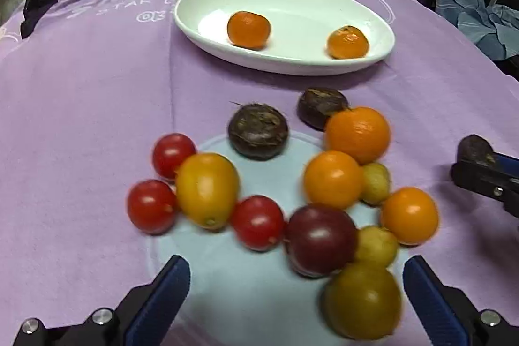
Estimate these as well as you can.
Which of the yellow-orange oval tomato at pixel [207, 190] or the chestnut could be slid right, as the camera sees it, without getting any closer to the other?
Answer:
the chestnut
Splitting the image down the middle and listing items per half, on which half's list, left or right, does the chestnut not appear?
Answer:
left
